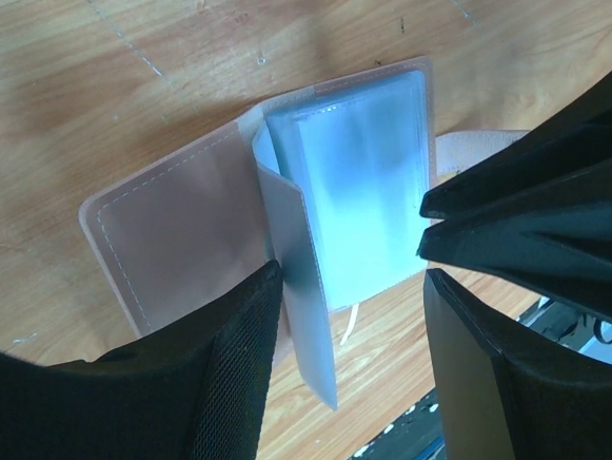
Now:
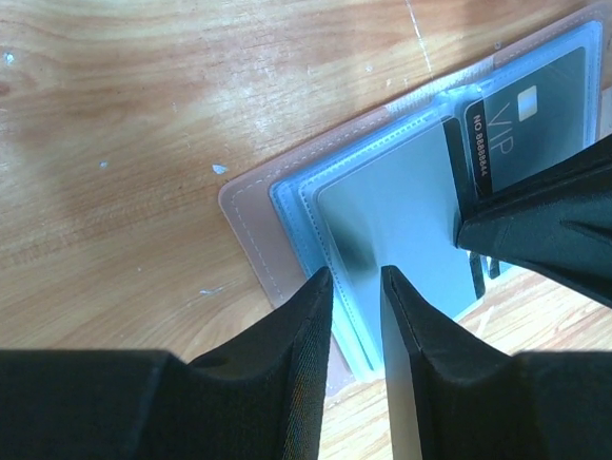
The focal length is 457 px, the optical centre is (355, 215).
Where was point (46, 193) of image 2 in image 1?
out of view
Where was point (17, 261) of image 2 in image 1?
out of view
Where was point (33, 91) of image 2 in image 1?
out of view
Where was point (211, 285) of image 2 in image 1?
[22, 333]
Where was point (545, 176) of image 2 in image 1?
moved
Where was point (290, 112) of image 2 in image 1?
[42, 173]
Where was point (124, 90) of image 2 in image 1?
out of view
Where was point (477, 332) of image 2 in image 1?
[351, 315]
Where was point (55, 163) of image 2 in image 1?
out of view
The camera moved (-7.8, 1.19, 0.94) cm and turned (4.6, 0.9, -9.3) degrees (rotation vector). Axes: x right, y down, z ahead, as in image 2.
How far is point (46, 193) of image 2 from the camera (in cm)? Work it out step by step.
Same point in image 1: out of view, so can't triangulate
Depth ≈ 10.7 cm
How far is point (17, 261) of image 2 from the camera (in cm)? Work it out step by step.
Same point in image 1: out of view, so can't triangulate
Depth ≈ 11.0 cm
